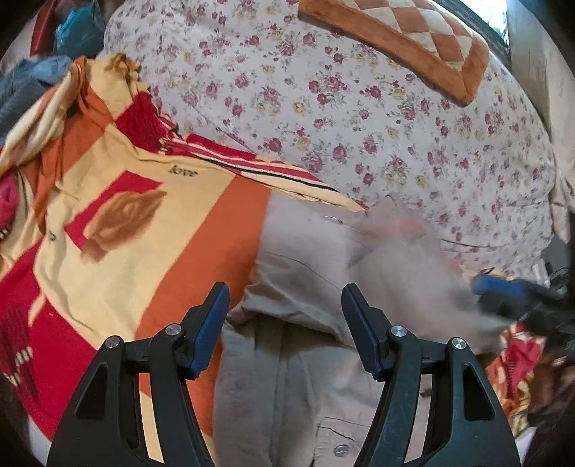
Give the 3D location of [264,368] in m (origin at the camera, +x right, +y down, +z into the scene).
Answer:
(-0.017, 0.107, 0.155)

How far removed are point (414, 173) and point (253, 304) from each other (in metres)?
0.374

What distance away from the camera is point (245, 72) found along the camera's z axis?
12.95 inches

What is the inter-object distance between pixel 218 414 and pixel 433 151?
518 mm

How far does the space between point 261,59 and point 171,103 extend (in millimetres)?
196

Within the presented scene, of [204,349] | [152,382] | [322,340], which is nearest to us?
[152,382]

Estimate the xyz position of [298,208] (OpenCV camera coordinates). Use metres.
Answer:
(0.019, -0.038, 0.305)

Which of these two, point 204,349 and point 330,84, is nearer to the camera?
point 204,349

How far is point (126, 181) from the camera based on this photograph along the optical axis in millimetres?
271

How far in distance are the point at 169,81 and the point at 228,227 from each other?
13.79 inches

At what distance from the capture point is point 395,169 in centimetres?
36.0

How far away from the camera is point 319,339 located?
17.9 centimetres

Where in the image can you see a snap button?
[340,449]

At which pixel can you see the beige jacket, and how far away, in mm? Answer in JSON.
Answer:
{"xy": [309, 273], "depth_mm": 220}

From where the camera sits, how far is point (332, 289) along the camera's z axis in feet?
0.725

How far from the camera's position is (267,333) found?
0.574 feet

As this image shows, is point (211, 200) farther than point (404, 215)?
No

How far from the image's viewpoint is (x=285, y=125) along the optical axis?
1.152 ft

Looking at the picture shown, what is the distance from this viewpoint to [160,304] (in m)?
0.176
